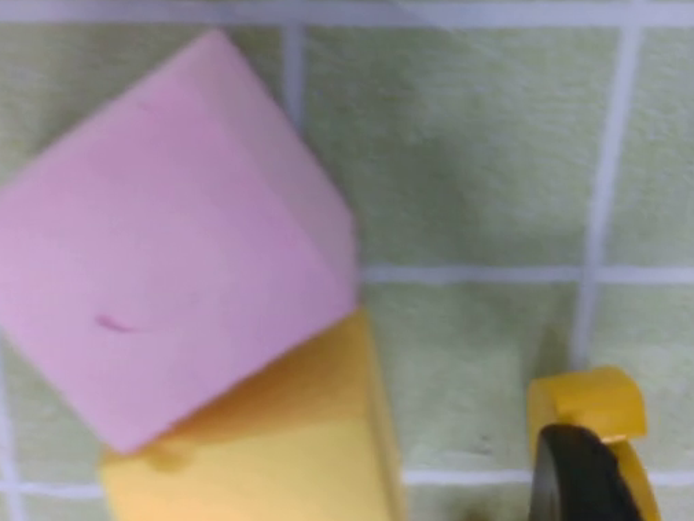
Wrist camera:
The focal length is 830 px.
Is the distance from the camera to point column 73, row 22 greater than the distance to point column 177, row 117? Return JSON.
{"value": true}

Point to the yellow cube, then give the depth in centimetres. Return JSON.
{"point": [254, 490], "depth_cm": 10}

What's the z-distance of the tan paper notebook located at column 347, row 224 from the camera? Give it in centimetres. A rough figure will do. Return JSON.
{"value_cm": null}

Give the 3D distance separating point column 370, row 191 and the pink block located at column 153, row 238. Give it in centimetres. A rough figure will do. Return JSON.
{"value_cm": 5}

